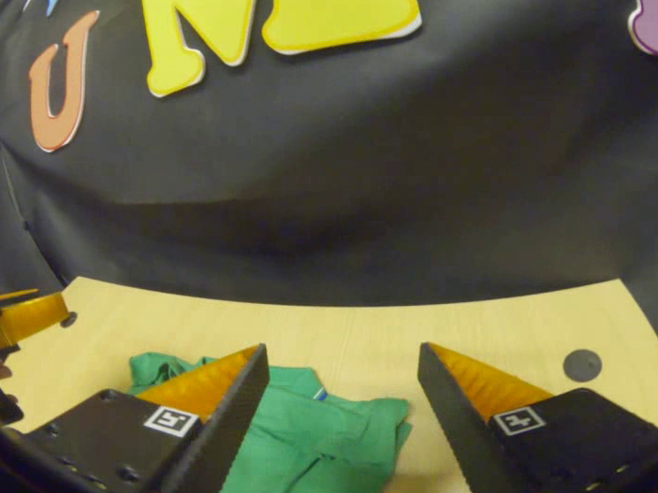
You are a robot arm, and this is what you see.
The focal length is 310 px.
Of the spot at (307, 308) and the spot at (432, 50), the lower depth value goes to the spot at (432, 50).
Of the spot at (511, 398) and the spot at (203, 18), the camera is closer to the spot at (511, 398).
Along the camera's viewing axis, the spot at (346, 289) is 436 millimetres out.
A straight line from the spot at (203, 18) to the spot at (307, 308) would be 438 millimetres long.
Measured point to point, the spot at (346, 289) and the spot at (511, 398) are 360 millimetres apart.
